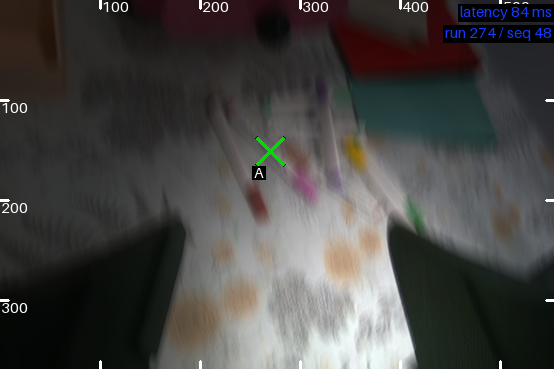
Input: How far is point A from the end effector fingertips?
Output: Estimated at 19.6 centimeters.
